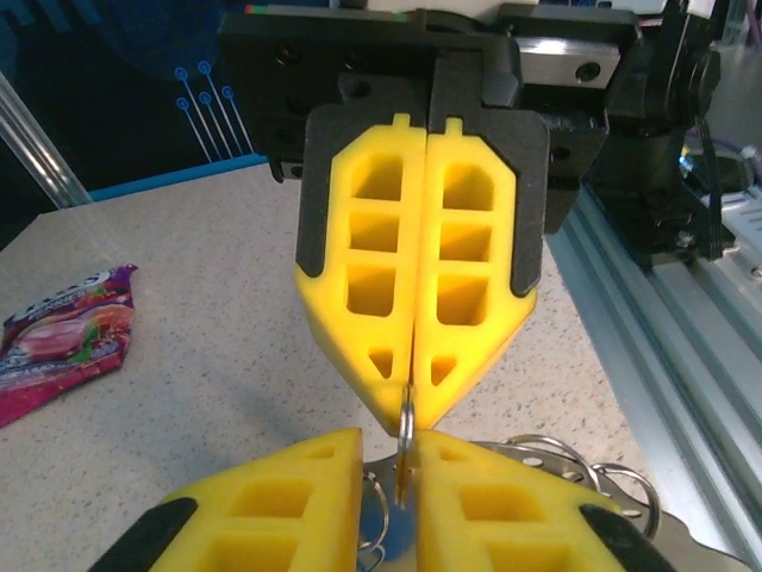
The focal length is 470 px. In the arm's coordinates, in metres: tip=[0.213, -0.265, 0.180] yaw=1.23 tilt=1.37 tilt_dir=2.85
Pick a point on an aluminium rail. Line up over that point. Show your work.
Aluminium rail: at (667, 310)
Spot straight below the gripper: (387, 455)
Error right in the image ≈ 0.152 m
Error up in the image ≈ 0.184 m
Image right, in the arm's axes = (cos(yaw), sin(yaw)) = (cos(1.23), sin(1.23)) = (0.334, 0.942)
Image up, in the arm's axes = (-sin(yaw), cos(yaw)) = (-0.942, 0.334)
Move = error right × image right + error up × image up = 0.152 × (0.334, 0.942) + 0.184 × (-0.942, 0.334) = (-0.123, 0.205) m
New position = tip + move = (0.213, -0.265) + (-0.123, 0.205) = (0.090, -0.060) m
Length of the move = √((-0.123)² + 0.205²) = 0.239 m
Lined up before moving (within 0.02 m)? 0.239 ≥ 0.02, so no
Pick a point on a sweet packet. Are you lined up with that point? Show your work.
Sweet packet: at (60, 339)
Spot straight below the gripper: (387, 455)
Error right in the image ≈ -0.334 m
Error up in the image ≈ 0.230 m
Image right, in the arm's axes = (cos(yaw), sin(yaw)) = (cos(1.23), sin(1.23)) = (0.334, 0.942)
Image up, in the arm's axes = (-sin(yaw), cos(yaw)) = (-0.942, 0.334)
Move = error right × image right + error up × image up = -0.334 × (0.334, 0.942) + 0.230 × (-0.942, 0.334) = (-0.328, -0.238) m
New position = tip + move = (0.213, -0.265) + (-0.328, -0.238) = (-0.115, -0.503) m
Length of the move = √((-0.328)² + (-0.238)²) = 0.405 m
Lined up (within 0.02 m)? 0.405 ≥ 0.02, so no
